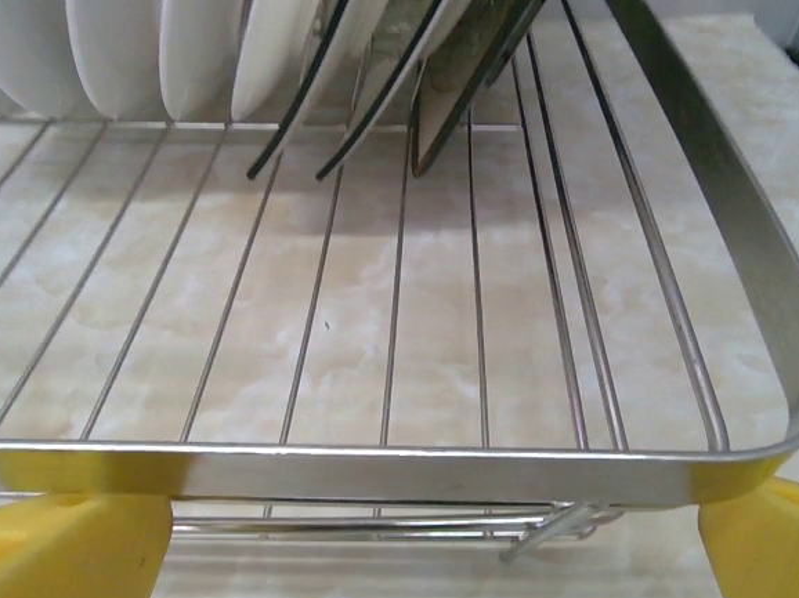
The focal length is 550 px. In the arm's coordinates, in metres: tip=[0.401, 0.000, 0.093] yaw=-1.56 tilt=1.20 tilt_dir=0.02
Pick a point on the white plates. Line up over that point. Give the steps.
White plates: pixel (199, 32)
Spot straight below the gripper: (436, 498)
Gap right in the picture ~ -0.091 m
Gap up in the picture ~ 0.181 m
Picture right, in the arm's axes = (cos(yaw), sin(yaw)) = (cos(-1.56), sin(-1.56)) = (0.011, -1.000)
Picture up, in the arm's axes = (-sin(yaw), cos(yaw)) = (1.000, 0.011)
Move = gap right * picture right + gap up * picture up = -0.091 * (0.011, -1.000) + 0.181 * (1.000, 0.011) = (0.180, 0.093) m
New position = tip + move = (0.401, 0.000) + (0.180, 0.093) = (0.581, 0.093) m
Distance to move = sqrt(0.180**2 + 0.093**2) = 0.203 m
Lined up before moving (within 0.02 m)? 0.203 >= 0.02, so no
